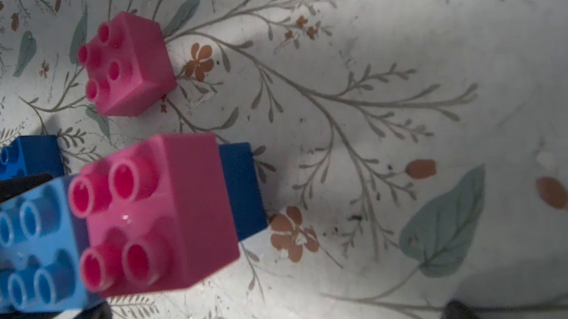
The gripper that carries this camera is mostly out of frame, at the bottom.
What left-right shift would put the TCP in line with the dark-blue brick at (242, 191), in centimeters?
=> Left: 1.4 centimeters.
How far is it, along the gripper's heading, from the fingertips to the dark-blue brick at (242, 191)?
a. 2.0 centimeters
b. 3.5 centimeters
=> b. 3.5 centimeters
